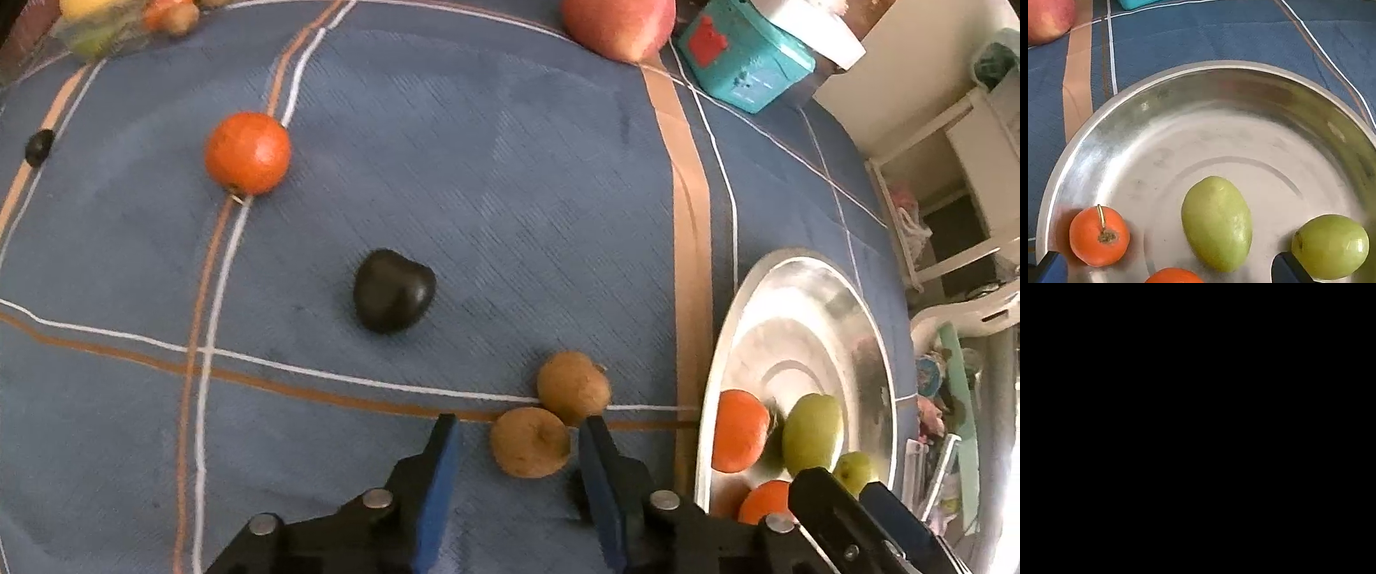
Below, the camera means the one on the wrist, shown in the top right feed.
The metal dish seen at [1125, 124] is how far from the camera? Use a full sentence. From the viewpoint of this photo, the metal dish seen at [1125, 124] is 18.0 cm away.
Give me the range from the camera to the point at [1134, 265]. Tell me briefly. The depth of the point at [1134, 265] is 15.4 cm.
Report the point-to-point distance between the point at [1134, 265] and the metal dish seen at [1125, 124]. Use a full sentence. The vector from the point at [1134, 265] to the metal dish seen at [1125, 124] has a length of 9.5 cm.
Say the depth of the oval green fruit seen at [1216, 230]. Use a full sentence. From where the picture was taken, the oval green fruit seen at [1216, 230] is about 14.1 cm away.
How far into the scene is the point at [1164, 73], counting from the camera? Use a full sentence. Measured from the camera, the point at [1164, 73] is 18.4 cm away.
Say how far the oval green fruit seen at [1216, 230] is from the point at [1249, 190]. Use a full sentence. Between the oval green fruit seen at [1216, 230] and the point at [1249, 190], the distance is 4.8 cm.
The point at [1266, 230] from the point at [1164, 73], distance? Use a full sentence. The real-world distance between the point at [1266, 230] and the point at [1164, 73] is approximately 12.6 cm.
